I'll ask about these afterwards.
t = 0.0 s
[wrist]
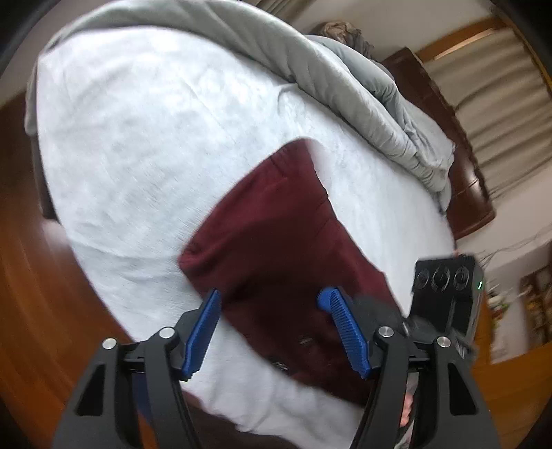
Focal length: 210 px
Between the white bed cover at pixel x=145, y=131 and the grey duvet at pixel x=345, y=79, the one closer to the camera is the white bed cover.
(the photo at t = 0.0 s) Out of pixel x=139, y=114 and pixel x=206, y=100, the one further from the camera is pixel x=206, y=100.
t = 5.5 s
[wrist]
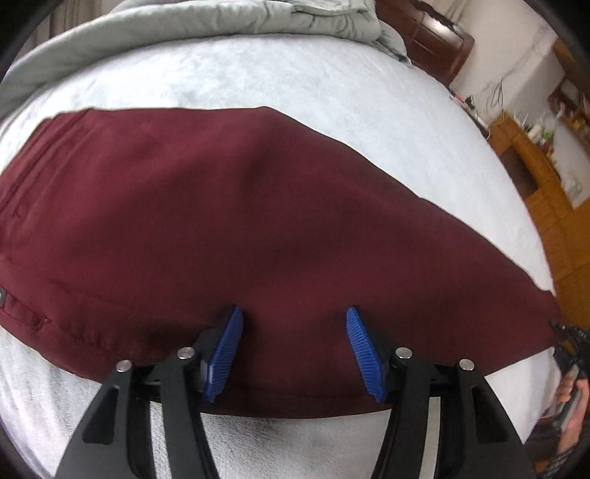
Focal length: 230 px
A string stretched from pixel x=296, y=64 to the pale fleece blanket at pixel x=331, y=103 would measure 15.9 centimeters.
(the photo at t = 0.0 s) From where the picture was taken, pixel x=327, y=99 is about 42.9 centimeters away.
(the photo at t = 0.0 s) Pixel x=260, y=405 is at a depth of 18.3 centimeters.
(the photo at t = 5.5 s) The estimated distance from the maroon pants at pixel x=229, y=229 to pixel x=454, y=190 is 32.4 centimeters.
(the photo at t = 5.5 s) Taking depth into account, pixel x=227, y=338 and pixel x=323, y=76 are 43.8 centimeters apart.
